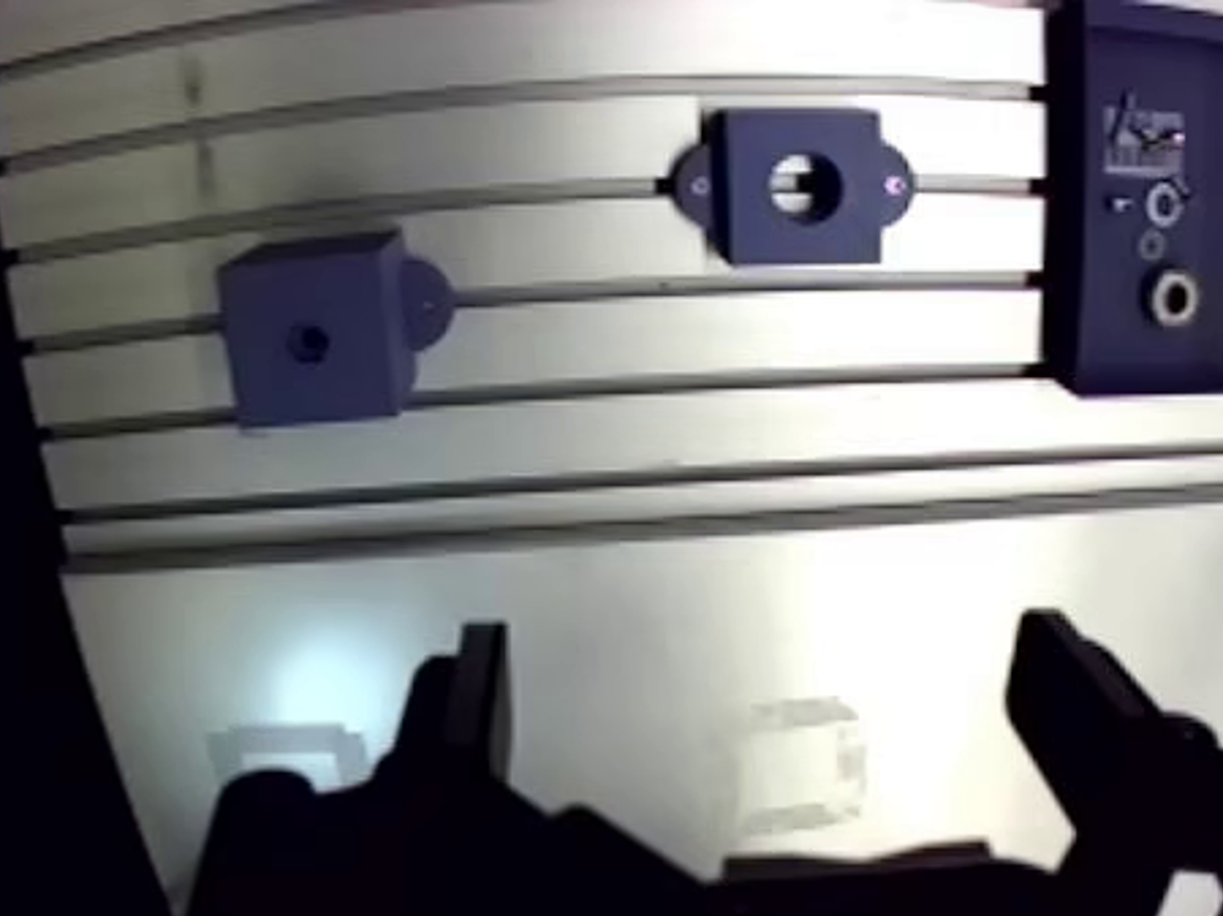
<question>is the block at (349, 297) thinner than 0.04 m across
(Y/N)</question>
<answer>N</answer>
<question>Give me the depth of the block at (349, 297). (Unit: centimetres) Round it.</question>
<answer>roughly 43 cm</answer>
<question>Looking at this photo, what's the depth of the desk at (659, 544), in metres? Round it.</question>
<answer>roughly 0.54 m</answer>
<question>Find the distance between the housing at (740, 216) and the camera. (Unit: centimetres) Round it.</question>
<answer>roughly 47 cm</answer>
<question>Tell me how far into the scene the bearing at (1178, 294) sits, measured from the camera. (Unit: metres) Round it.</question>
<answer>roughly 0.50 m</answer>
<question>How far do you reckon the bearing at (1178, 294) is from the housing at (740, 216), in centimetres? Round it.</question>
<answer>roughly 26 cm</answer>
